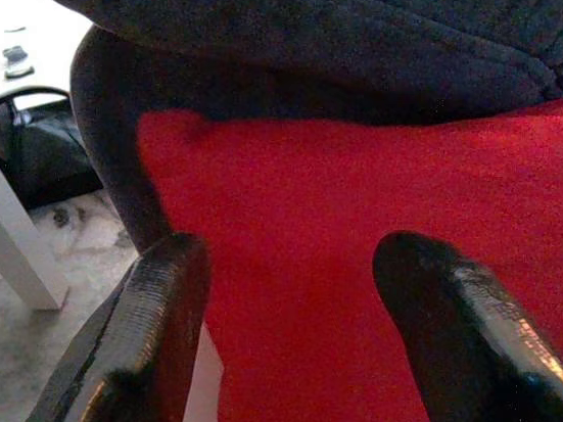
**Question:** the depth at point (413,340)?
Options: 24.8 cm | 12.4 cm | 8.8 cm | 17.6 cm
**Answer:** 8.8 cm

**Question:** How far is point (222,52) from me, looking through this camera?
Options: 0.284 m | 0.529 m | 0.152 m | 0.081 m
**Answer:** 0.152 m

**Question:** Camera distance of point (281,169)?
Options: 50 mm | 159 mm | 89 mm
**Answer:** 159 mm

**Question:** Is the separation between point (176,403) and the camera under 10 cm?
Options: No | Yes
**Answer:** Yes

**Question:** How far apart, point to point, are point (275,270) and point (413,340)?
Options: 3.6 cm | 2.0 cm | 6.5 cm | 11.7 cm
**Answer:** 6.5 cm

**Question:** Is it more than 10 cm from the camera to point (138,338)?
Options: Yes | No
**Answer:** No

